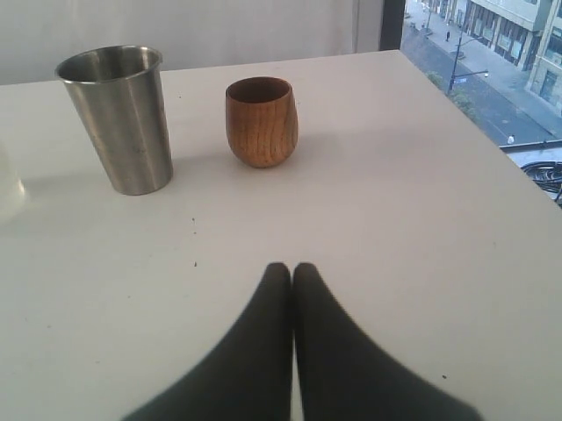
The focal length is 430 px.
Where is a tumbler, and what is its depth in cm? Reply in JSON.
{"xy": [119, 118], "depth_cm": 38.2}
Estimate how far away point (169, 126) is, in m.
0.570
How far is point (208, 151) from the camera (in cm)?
51.6
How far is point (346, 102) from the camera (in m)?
0.613
